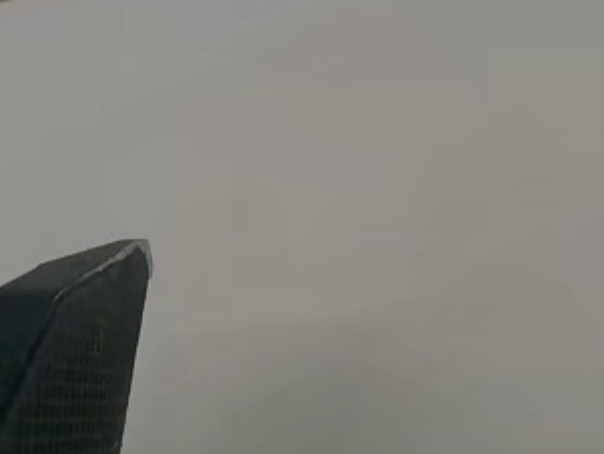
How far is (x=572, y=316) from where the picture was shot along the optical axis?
108 mm

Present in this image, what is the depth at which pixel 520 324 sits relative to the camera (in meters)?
0.110

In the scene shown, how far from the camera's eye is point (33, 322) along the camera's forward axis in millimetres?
73

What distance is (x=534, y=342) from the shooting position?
0.351 ft

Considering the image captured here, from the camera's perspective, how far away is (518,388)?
102mm

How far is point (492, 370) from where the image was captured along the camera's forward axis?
105mm

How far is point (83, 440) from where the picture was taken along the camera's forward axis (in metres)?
0.077

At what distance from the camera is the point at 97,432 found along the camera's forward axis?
0.081 metres
